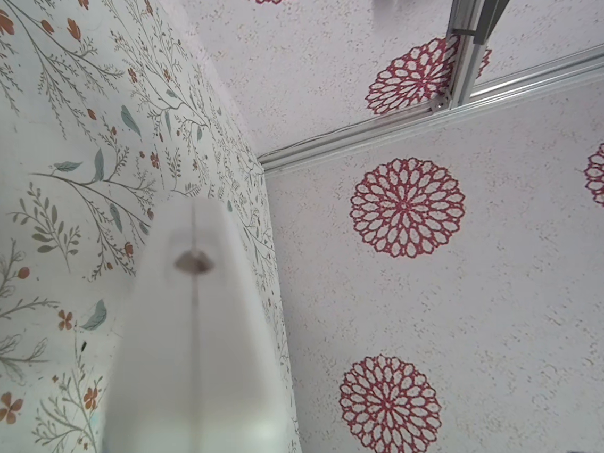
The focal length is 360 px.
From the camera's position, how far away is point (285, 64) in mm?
671

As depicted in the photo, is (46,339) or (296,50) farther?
(296,50)

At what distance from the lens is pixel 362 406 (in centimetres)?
75.0

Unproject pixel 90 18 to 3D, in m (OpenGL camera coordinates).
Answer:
(-0.179, 0.168, -0.274)

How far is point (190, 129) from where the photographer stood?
456mm

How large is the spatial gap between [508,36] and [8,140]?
80.2 centimetres

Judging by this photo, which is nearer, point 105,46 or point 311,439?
point 105,46

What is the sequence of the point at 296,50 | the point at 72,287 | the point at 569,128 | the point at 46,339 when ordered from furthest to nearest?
1. the point at 569,128
2. the point at 296,50
3. the point at 72,287
4. the point at 46,339

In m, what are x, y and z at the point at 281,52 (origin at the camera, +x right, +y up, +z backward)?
(-0.042, 0.282, -0.645)

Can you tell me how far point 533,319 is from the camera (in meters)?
0.76

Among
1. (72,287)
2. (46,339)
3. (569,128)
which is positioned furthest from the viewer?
(569,128)

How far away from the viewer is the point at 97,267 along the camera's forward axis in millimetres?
222

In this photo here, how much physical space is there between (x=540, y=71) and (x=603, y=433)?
1.910 ft

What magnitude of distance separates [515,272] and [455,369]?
196 millimetres

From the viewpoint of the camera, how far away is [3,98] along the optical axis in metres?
0.17

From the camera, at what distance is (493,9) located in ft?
1.63

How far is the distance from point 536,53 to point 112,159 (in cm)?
80.4

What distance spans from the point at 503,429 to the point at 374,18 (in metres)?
0.67

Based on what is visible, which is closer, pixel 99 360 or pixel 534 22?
pixel 99 360

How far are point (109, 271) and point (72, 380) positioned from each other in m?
0.08

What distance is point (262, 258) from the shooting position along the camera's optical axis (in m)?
0.68

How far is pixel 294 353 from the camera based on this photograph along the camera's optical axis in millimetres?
796

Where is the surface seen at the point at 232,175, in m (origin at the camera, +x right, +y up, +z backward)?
(-0.121, 0.080, -0.601)
